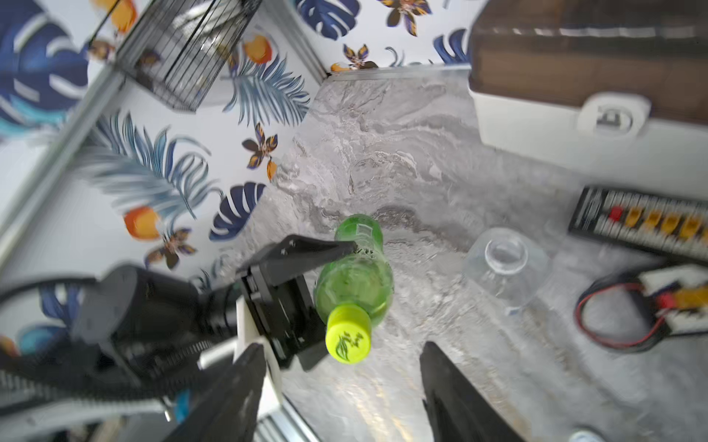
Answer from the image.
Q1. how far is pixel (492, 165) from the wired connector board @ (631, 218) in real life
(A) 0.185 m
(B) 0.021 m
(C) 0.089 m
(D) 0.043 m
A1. (A) 0.185 m

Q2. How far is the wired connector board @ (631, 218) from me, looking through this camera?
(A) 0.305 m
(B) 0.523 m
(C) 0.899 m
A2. (A) 0.305 m

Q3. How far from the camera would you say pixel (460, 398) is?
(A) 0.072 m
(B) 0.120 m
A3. (A) 0.072 m

